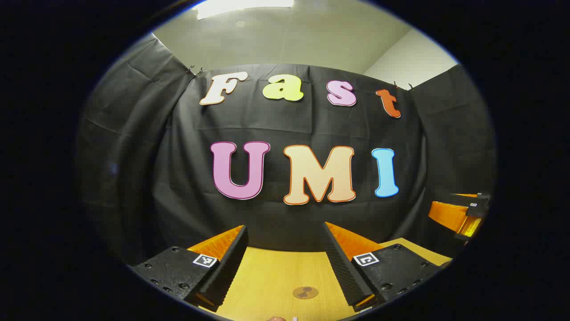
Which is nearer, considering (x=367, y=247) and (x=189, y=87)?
(x=367, y=247)

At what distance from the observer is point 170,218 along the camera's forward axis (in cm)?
53.6

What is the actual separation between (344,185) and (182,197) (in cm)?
79.8

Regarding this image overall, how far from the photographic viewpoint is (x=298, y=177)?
603 millimetres

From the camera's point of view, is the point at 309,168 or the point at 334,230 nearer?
the point at 334,230

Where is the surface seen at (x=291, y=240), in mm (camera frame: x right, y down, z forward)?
(33, 411, 572)

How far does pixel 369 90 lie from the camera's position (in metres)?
0.727

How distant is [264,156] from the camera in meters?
0.624

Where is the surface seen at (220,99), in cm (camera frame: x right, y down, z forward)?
(-38.3, -43.3, 71.7)

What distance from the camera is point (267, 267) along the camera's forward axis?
419mm

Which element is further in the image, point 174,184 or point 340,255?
point 174,184

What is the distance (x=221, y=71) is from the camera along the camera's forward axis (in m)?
0.797

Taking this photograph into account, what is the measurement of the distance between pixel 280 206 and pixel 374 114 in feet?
2.530

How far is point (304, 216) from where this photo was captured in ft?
1.902

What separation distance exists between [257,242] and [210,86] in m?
1.112

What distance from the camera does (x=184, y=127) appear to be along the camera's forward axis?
2.089 ft

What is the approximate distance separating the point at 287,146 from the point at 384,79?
1.557m
